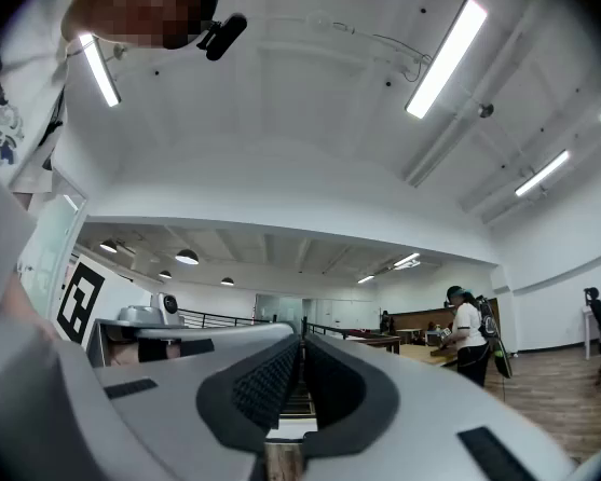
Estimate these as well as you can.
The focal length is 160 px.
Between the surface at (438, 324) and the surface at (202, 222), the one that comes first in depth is the surface at (202, 222).
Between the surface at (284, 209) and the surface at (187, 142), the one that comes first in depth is the surface at (284, 209).
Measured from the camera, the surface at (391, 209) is 2.21 m away.
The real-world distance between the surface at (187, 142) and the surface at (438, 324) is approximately 7.72 m.
